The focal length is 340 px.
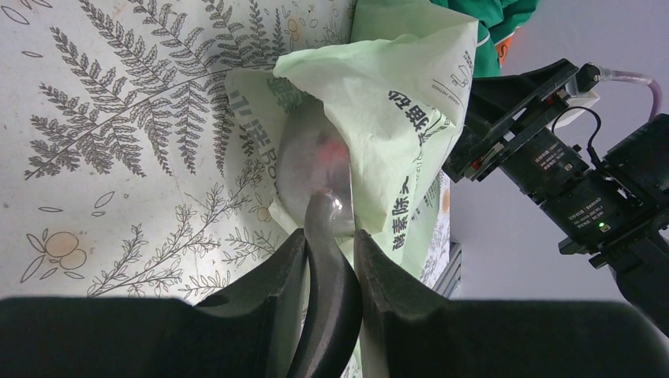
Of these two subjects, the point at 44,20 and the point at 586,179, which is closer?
the point at 44,20

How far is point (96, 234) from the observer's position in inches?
5.37

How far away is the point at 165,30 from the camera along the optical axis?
0.498ft

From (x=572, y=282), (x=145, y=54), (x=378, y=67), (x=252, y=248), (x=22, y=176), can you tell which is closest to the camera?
(x=22, y=176)

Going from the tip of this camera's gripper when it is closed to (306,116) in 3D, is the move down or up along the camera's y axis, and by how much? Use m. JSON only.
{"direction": "up", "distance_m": 0.057}

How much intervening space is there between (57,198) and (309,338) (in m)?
0.109

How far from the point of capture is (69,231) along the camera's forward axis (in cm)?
12.9

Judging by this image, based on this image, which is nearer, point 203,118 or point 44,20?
point 44,20

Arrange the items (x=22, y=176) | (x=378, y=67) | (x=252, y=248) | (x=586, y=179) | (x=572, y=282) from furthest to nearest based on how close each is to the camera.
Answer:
1. (x=572, y=282)
2. (x=586, y=179)
3. (x=252, y=248)
4. (x=378, y=67)
5. (x=22, y=176)

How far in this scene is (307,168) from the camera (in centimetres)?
15.9

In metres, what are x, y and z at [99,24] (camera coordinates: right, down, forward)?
(-0.092, -0.066, 0.130)

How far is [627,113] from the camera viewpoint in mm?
480

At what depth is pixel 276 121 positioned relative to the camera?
182 mm

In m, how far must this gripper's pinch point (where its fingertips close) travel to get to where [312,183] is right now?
0.026

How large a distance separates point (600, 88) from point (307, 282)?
1.855ft

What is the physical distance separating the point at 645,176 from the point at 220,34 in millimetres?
332

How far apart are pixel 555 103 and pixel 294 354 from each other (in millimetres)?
310

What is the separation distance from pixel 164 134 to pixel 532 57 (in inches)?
22.05

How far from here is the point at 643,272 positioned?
26.7 centimetres

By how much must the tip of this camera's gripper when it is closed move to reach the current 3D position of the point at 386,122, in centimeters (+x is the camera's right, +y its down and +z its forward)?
(2.5, -5.0, 0.2)

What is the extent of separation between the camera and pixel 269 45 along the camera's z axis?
0.673ft

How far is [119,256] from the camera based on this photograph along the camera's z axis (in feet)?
0.475

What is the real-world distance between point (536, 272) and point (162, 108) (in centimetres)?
66.2

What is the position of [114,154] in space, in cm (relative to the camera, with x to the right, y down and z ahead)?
(-9.2, -1.6, 14.0)

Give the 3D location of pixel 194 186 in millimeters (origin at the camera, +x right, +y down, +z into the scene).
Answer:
(-72, -3, 172)

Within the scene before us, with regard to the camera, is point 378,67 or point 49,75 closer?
point 49,75

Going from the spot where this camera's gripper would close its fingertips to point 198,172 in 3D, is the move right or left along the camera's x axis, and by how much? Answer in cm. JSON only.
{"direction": "left", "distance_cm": 6.8}
